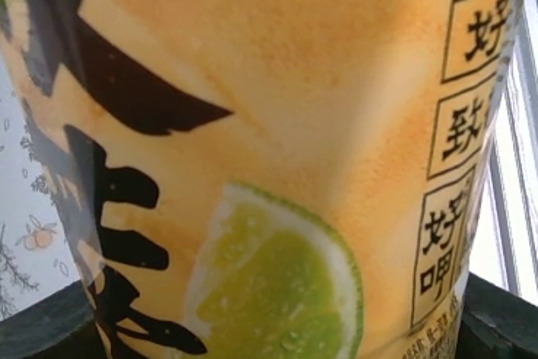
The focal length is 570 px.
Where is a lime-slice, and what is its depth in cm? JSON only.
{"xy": [273, 288], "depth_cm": 6.4}
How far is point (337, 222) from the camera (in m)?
0.06
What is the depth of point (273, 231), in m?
0.06
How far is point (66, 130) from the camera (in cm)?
6.1
